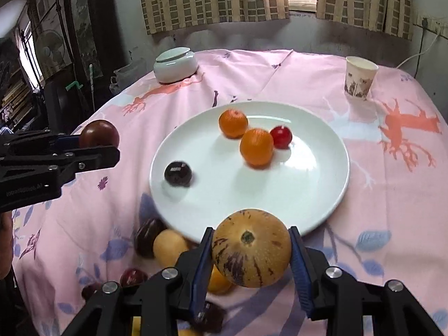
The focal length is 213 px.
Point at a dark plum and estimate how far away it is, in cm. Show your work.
Position in the image: (176, 173)
Opposite edges: (177, 186), (179, 161)
Apparent size = sqrt((179 - 177)^2 + (186 - 161)^2) = 25 px
Actual size ≈ 3.2 cm
Distance from the camera = focal length * actual size / apparent size = 213 * 3.2 / 25 = 27.3 cm
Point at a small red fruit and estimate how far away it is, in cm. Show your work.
Position in the image: (281, 137)
Opposite edges: (278, 125), (286, 149)
Apparent size = sqrt((286 - 278)^2 + (149 - 125)^2) = 25 px
Actual size ≈ 3.4 cm
Distance from the camera = focal length * actual size / apparent size = 213 * 3.4 / 25 = 29.0 cm
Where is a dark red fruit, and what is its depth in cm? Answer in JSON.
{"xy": [99, 133], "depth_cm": 14.4}
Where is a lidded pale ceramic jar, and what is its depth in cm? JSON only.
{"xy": [175, 65], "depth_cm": 50.9}
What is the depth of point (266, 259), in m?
0.092
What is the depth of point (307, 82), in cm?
45.6
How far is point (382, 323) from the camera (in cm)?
5.2
